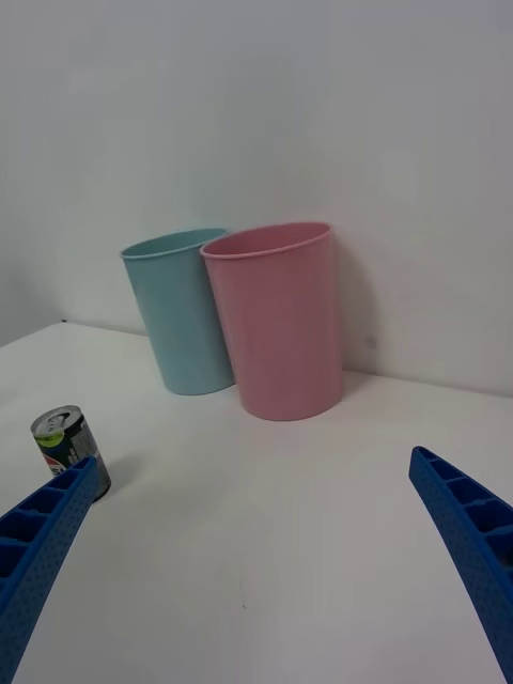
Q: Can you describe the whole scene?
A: A pink bin and a light blue bin stand side by side on a white surface near a white wall. A drink can with a dark and green design stands off to the left. Blue gripper fingers with openings in them reach in from the left and right edges.
Q: How far is the pink bin seen at (280, 319) to the light blue bin seen at (185, 311)?
A: 6.4 inches
Q: Which is nearer to the camera, would you say: the light blue bin seen at (185, 311) or the pink bin seen at (280, 319)?
A: the pink bin
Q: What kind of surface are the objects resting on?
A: They are resting on a plain white, flat surface next to a white wall.
Q: For my depth test, please say which of point (34, 176) and the can seen at (72, 451) is the farther object.
A: point (34, 176)
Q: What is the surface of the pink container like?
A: Smooth and plain, with no pattern
